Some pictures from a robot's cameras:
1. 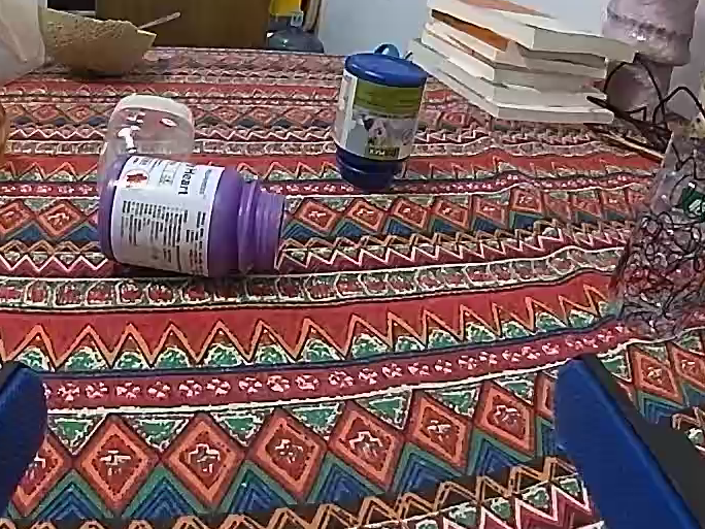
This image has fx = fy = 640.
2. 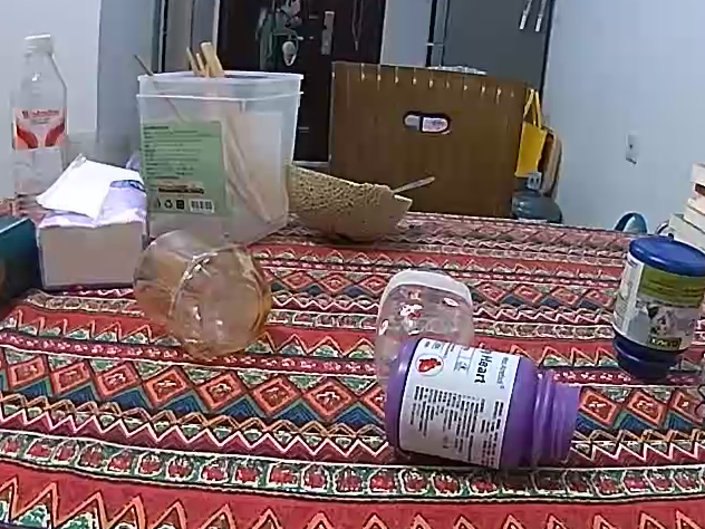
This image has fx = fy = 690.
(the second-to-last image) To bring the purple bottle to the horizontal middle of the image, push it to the right.
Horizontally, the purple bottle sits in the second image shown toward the right.
